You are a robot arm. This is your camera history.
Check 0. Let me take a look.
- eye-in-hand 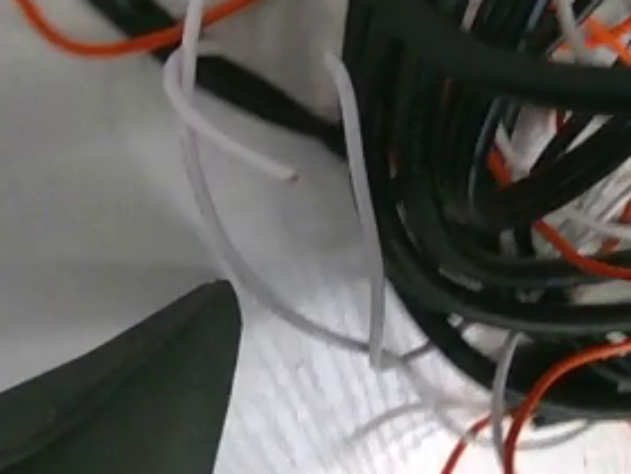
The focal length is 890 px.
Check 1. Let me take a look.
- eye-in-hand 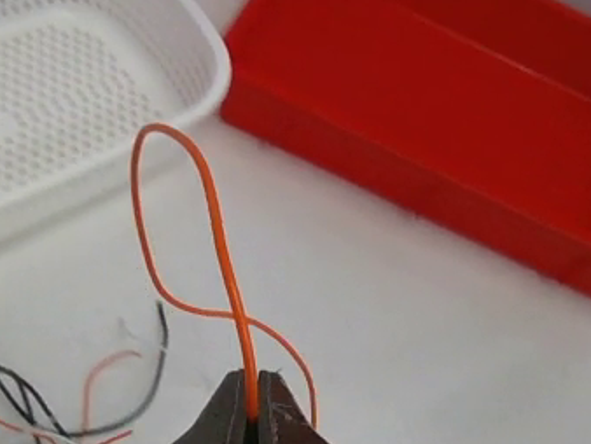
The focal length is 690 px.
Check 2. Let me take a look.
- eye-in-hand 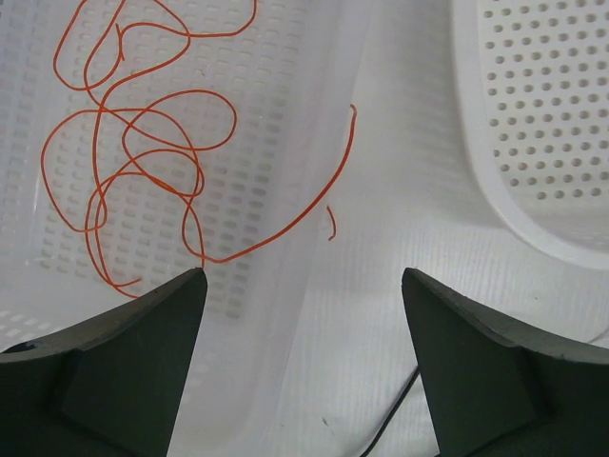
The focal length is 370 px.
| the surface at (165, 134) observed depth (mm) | 282 |
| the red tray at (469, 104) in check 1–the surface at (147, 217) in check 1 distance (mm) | 366 |
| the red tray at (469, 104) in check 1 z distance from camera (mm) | 737 |
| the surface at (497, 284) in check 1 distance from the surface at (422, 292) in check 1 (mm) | 76 |
